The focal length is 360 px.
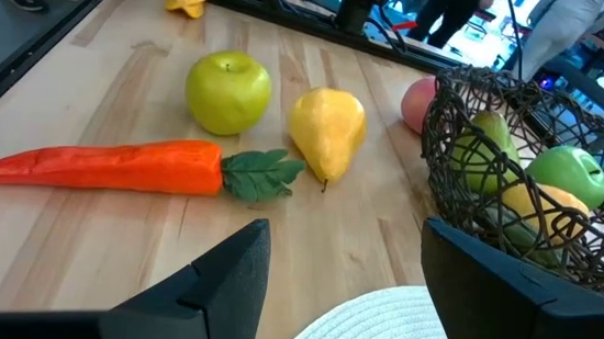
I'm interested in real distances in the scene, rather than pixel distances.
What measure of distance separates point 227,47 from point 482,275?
48.1 cm

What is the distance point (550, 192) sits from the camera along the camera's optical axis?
0.340 metres

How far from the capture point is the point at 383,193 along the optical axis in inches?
14.17

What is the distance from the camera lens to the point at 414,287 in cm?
27.2

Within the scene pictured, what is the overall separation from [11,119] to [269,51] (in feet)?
1.090

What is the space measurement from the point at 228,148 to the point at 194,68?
0.251ft

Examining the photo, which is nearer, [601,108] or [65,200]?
[65,200]

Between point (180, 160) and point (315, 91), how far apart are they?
0.485 ft

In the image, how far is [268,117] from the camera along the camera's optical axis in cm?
40.1

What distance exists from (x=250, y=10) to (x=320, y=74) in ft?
0.615

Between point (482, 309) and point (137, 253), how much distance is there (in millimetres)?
216

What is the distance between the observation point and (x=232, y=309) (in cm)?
7.3

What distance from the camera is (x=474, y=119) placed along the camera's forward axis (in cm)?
37.9

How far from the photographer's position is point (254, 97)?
1.057 ft

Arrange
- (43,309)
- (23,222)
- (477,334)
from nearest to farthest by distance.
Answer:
(477,334), (43,309), (23,222)

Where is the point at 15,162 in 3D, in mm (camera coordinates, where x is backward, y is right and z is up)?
(-235, -181, 4)

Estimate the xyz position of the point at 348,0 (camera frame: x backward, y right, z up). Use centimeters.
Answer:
(-61.7, 8.1, 29.1)

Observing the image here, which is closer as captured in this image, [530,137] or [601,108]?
[530,137]

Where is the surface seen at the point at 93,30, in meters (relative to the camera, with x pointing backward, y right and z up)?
(-0.415, -0.233, 0.156)

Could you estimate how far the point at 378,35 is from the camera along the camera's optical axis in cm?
67.9

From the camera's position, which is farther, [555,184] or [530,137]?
[530,137]

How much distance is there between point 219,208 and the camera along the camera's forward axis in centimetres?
27.9

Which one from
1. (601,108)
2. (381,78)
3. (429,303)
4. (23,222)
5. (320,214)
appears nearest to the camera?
(23,222)
